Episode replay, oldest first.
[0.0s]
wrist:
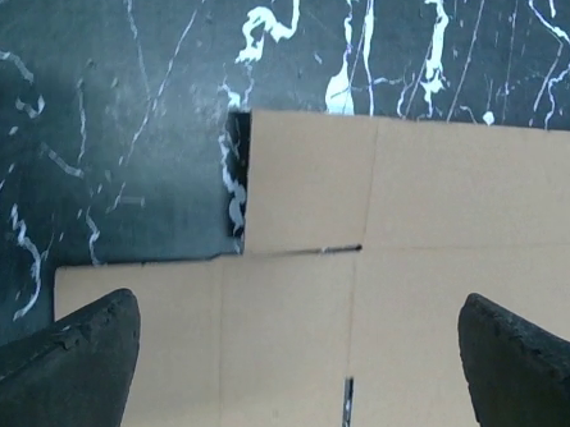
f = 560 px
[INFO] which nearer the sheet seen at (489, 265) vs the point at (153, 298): the point at (153, 298)
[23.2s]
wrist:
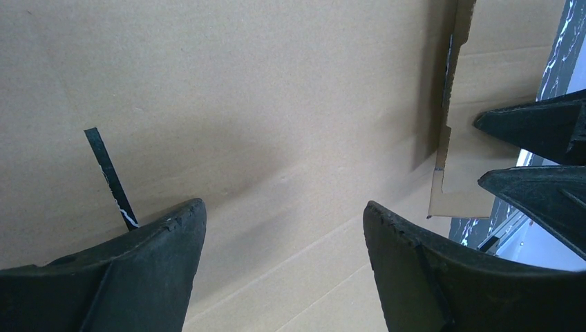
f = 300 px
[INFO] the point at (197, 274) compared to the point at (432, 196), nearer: the point at (197, 274)
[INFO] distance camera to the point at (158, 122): 13 cm
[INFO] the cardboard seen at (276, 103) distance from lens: 16 cm
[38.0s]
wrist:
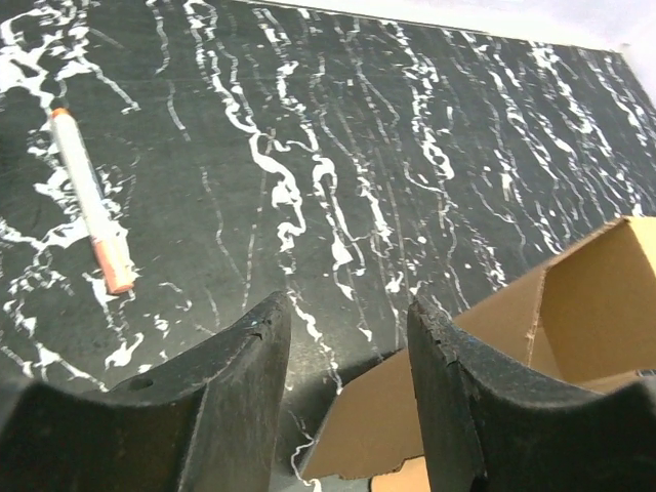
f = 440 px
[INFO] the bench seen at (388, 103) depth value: 43 cm
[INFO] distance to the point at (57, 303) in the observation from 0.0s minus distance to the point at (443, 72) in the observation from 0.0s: -5 cm
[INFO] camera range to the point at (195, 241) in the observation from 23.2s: 13 cm
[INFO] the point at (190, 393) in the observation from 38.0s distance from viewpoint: 7 cm
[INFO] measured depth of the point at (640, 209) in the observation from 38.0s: 54 cm
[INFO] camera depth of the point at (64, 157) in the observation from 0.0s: 20 cm
